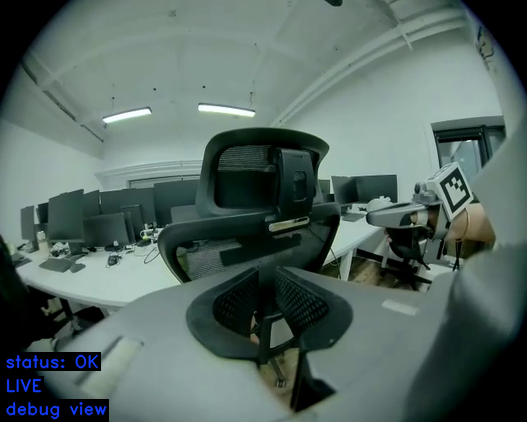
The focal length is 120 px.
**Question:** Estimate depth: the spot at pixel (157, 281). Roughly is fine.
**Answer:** 0.34 meters

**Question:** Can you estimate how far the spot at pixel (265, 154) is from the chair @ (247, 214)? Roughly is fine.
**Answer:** 0.12 meters

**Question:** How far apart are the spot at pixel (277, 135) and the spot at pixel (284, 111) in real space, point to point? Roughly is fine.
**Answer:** 2.76 meters

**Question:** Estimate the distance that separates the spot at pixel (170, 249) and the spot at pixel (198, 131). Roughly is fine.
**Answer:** 3.57 meters

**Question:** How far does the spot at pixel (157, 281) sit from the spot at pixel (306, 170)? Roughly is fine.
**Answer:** 0.60 meters

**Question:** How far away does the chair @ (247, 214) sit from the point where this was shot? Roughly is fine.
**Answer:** 0.23 meters

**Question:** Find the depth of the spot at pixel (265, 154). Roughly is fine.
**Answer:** 0.23 meters

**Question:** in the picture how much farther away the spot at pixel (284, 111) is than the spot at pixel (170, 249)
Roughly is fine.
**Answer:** 1.97 meters

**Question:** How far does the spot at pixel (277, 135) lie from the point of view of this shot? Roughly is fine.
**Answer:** 0.19 meters

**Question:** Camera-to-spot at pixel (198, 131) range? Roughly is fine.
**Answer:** 2.68 meters

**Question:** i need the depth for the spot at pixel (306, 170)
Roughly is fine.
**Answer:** 0.20 meters

